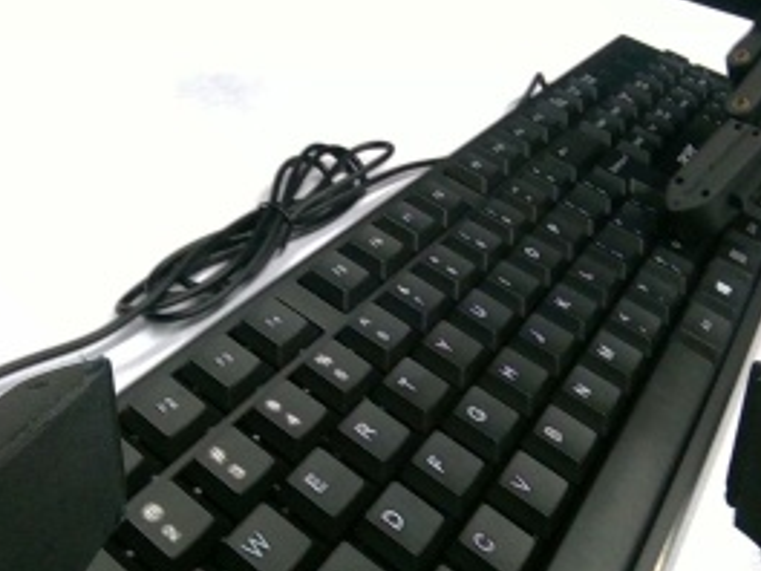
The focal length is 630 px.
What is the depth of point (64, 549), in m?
0.07
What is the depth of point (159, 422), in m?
0.15
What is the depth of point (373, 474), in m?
0.15
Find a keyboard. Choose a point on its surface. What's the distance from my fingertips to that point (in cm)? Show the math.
Where the fingertips would meet: at (425, 375), depth ~ 11.2 cm
Keyboard: at (436, 413), depth ~ 16.4 cm
Forward = object depth - fingertip depth = 16.4 - 11.2 = 5.2 cm
Right of the fingertips ~ 0.8 cm
Down from the fingertips ~ 1.3 cm
Straight-line distance = sqrt(forward**2 + right**2 + down**2) = sqrt(5.2**2 + 0.8**2 + 1.3**2) = 5.4 cm
